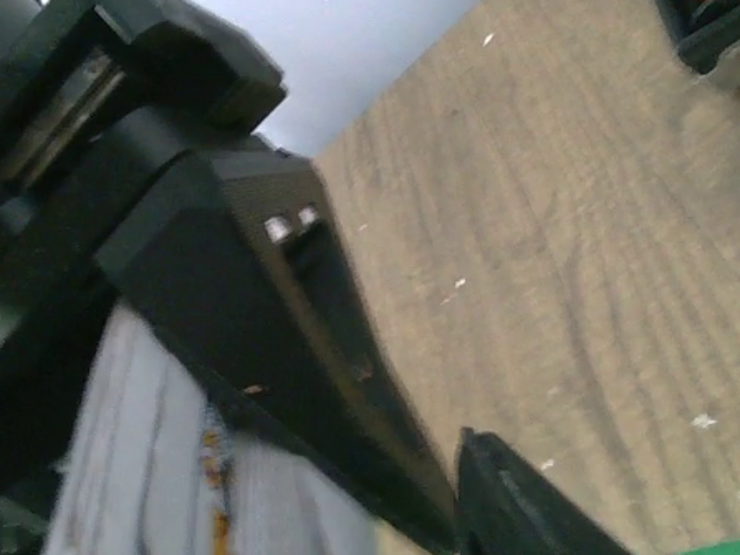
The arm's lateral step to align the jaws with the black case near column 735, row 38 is 15.5 cm to the right.
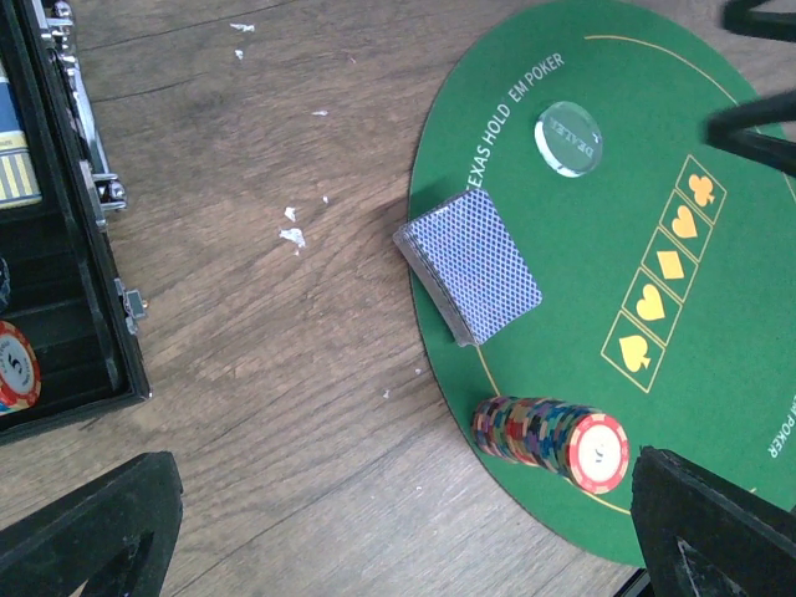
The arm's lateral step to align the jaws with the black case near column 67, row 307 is 16.1 cm to the left.
